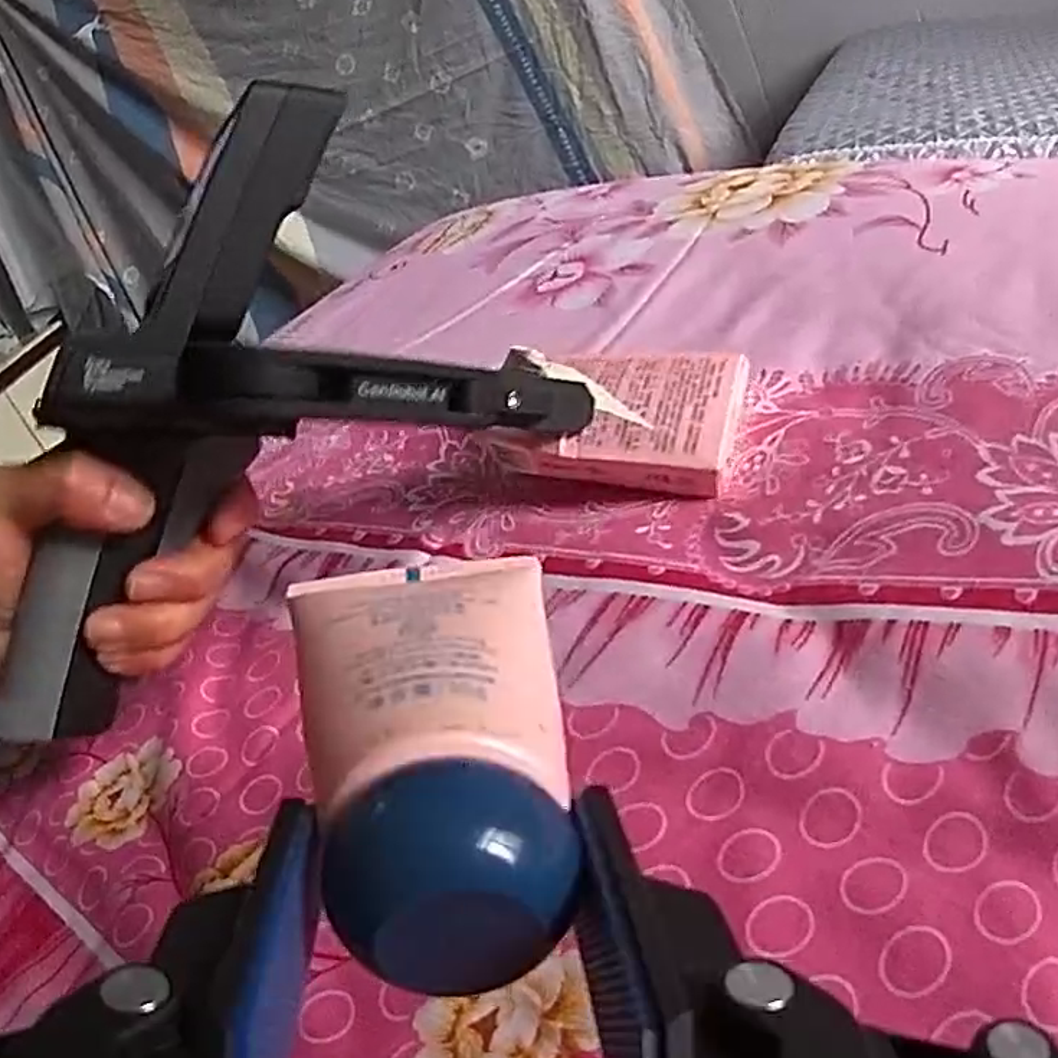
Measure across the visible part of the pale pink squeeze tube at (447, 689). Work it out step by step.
Actual span ~ 3.7 cm
Edge pixels: (302, 709), (555, 676)
Span in the image = sqrt((555 - 302)**2 + (709 - 676)**2) = 255 px
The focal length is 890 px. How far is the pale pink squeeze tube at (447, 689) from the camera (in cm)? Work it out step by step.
Depth = focal length * actual span / span in the image = 890 * 3.7 / 255 = 12.9 cm
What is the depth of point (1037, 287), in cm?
28.8
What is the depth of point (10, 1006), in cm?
22.5
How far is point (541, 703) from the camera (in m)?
0.123
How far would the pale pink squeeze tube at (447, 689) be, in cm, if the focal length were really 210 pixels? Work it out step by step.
Depth = focal length * actual span / span in the image = 210 * 3.7 / 255 = 3.0 cm
